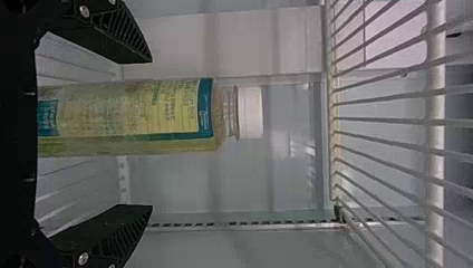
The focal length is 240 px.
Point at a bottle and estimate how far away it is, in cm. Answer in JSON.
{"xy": [132, 117], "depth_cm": 15.9}
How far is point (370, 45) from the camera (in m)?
0.30
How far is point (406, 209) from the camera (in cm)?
33.2
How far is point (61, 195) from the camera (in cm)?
33.2
